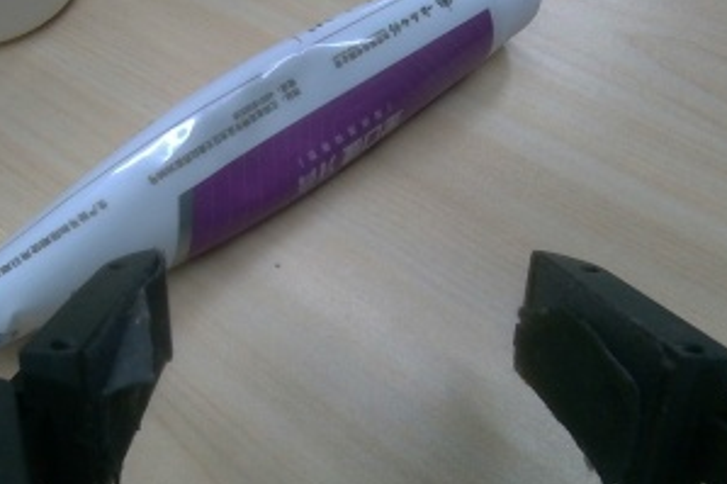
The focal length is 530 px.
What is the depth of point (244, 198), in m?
0.13
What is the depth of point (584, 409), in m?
0.08
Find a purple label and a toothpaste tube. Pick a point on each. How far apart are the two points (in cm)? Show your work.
Purple label: pixel (258, 183), depth ≈ 13.4 cm
Toothpaste tube: pixel (263, 134), depth ≈ 13.3 cm
Offset across the image ≈ 1.2 cm
Depth offset = 13.4 − 13.3 = 0.1 cm
Distance = √(offset across the image² + depth offset²) = √(1.2² + 0.1²) = 1.2 cm
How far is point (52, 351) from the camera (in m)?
0.06
